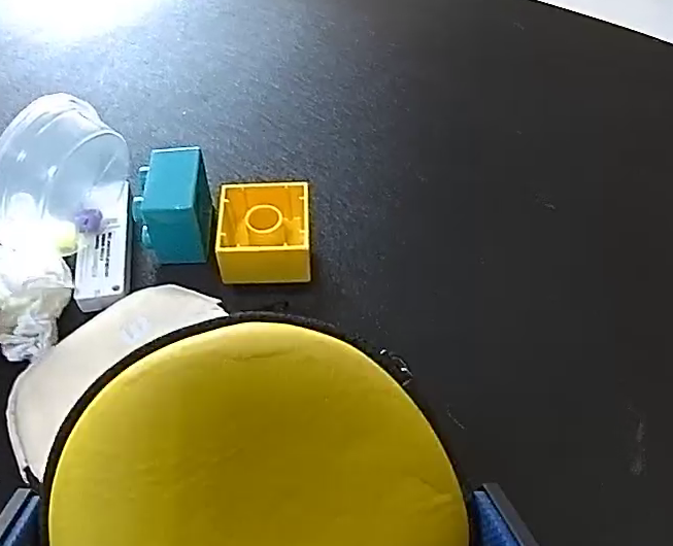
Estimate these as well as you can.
Measure how much further back the yellow block at (263,235) is relative to the yellow round zip case at (253,522). 4.9 in
What distance separates the teal block at (174,204) from the camera? 8.3 in
distance from camera to pixel (469,63)? 12.5 in
